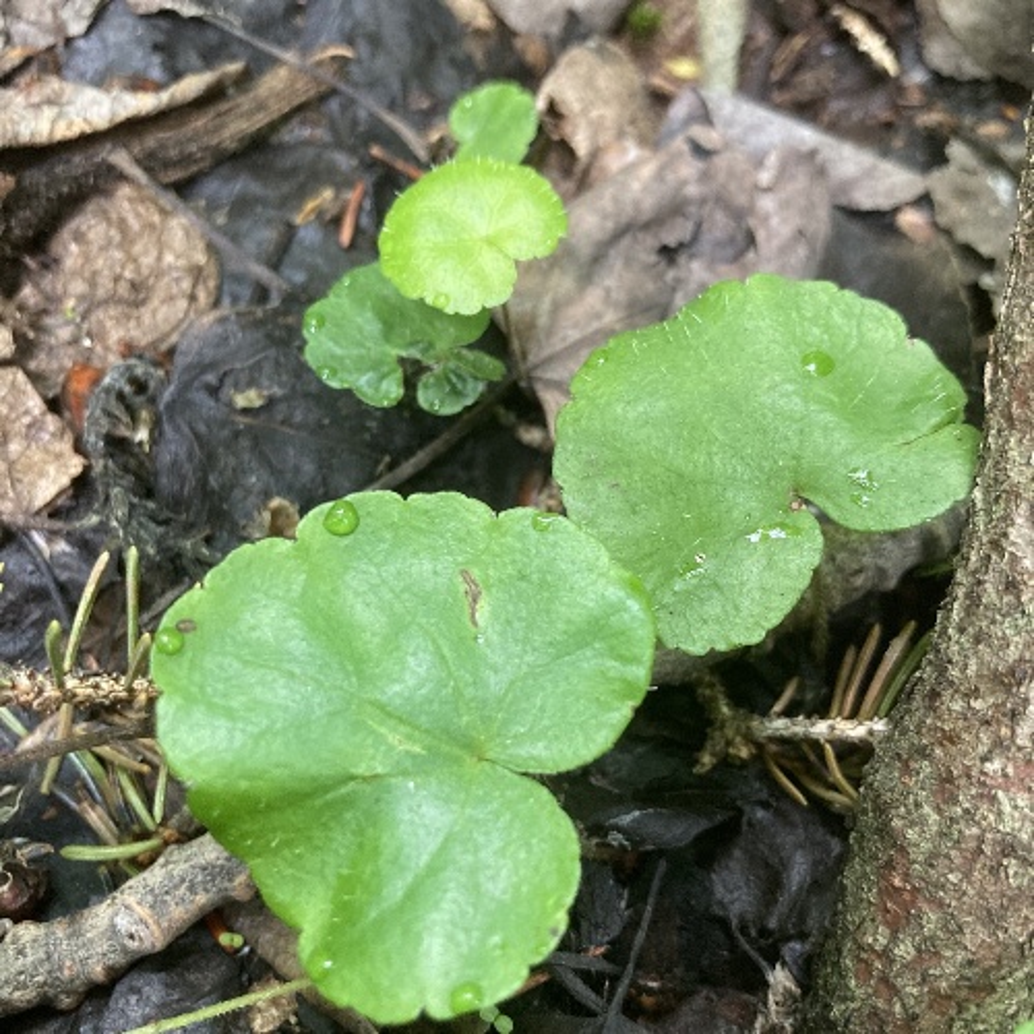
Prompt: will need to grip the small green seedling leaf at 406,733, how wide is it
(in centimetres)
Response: 4.0 cm

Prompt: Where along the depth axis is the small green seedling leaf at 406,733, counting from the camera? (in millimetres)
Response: 125 mm

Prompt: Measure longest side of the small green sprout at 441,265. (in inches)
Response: 1.3 in

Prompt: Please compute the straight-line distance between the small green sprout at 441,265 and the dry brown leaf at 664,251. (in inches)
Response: 1.2 in

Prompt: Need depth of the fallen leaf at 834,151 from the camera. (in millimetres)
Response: 182 mm

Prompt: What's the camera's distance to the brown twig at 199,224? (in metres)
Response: 0.171 m

